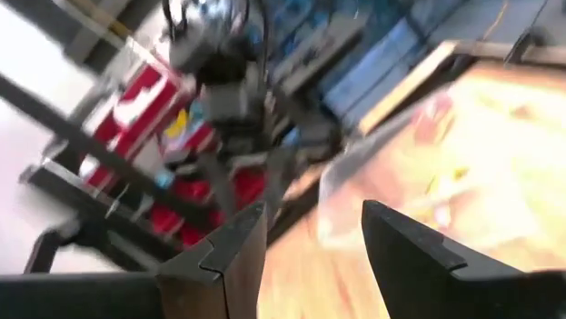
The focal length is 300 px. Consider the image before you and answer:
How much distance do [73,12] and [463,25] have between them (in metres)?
3.779

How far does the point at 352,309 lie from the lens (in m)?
0.466

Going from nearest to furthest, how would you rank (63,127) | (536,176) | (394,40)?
(536,176), (63,127), (394,40)

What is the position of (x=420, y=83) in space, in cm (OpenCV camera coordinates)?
(35.0, -19.5, 73.9)

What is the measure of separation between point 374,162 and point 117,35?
3.432 meters

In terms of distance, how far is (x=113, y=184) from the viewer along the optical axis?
2468 mm

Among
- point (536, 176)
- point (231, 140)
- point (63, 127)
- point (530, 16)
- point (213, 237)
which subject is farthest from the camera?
point (530, 16)

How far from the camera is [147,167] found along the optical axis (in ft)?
8.249

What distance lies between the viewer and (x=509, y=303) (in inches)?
1.69

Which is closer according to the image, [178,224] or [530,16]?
[530,16]

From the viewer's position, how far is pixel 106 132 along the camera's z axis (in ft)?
8.039

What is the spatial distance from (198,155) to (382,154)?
1.608ft

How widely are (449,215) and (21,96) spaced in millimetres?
812

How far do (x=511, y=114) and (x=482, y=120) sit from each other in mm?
44

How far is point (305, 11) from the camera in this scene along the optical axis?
10.795 feet

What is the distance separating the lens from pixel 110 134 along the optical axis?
242.5cm

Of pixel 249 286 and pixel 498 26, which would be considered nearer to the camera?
pixel 249 286

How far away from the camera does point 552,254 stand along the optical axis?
32.3cm

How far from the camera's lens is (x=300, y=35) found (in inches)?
134.14

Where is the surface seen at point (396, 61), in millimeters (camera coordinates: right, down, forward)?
(1182, -1019, 3021)

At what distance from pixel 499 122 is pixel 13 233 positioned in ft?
9.260

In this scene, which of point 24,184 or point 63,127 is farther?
point 24,184

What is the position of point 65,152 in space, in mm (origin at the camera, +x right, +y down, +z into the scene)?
(-1882, -62, 2576)
